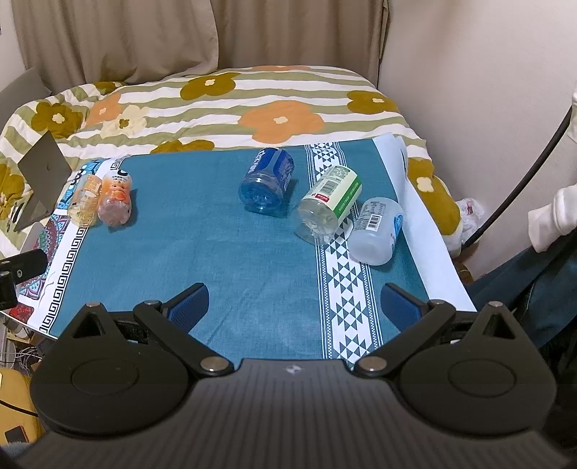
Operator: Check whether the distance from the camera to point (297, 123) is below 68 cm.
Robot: no
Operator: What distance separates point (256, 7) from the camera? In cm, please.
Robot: roughly 103.4 cm
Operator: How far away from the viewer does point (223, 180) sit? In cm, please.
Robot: roughly 44.1 cm
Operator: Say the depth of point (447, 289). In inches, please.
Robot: roughly 10.3 in
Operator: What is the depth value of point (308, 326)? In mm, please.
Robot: roughly 295 mm
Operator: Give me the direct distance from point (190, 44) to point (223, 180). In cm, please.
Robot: roughly 116.1 cm
